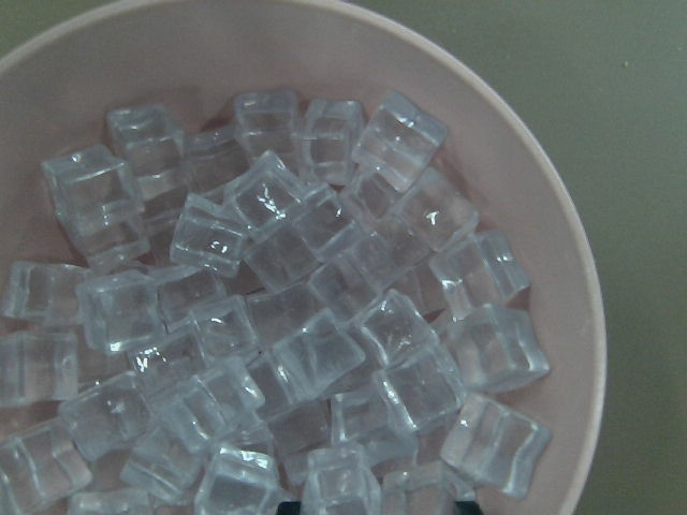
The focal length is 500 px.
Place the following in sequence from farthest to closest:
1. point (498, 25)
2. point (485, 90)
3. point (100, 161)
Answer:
point (498, 25), point (100, 161), point (485, 90)

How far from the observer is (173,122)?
0.180 metres

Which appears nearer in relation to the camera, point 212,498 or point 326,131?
point 212,498

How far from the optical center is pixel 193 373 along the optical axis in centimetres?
17.4

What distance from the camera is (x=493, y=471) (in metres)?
0.155

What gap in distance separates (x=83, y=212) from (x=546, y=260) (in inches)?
6.08

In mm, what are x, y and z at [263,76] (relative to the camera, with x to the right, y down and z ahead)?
(-29, -66, 178)

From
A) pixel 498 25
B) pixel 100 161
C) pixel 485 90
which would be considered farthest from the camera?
pixel 498 25

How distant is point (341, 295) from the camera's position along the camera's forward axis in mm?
185

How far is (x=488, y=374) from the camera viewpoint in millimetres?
164

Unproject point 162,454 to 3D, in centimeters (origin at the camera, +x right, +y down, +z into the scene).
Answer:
(-6.0, 6.4, 16.5)

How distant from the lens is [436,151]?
171 mm

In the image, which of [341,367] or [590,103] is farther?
[590,103]

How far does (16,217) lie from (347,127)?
11.7cm

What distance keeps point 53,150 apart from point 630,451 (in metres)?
0.283

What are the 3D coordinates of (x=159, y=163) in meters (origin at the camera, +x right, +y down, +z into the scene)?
(-0.066, -0.034, 0.177)

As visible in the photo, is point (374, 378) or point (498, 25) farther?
point (498, 25)

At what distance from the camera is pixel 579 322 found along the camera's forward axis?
0.149 metres

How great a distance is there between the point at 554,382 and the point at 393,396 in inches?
2.04

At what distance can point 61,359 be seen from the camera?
0.537 ft

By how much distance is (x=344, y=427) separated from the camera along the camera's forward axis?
6.89 inches

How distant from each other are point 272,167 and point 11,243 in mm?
92

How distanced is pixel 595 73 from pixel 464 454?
20.5 cm
